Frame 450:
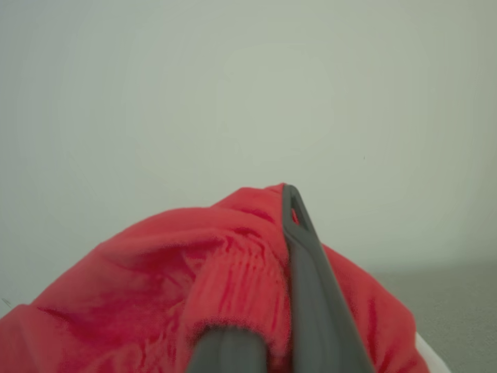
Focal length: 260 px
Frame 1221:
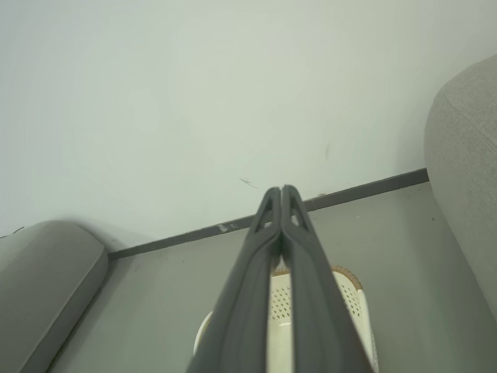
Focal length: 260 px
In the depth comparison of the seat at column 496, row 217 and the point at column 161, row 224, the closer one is the seat at column 496, row 217.
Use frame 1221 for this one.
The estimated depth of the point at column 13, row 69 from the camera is 66.2 centimetres.
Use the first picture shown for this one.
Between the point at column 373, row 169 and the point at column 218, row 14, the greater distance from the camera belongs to the point at column 373, row 169.
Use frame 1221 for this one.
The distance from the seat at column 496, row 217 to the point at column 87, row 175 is 103.1 centimetres.
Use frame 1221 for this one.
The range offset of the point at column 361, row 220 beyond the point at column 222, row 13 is 16.9 centimetres.
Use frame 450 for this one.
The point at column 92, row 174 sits 54.8 centimetres from the camera.
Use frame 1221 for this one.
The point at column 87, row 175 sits 89.7 centimetres from the camera.
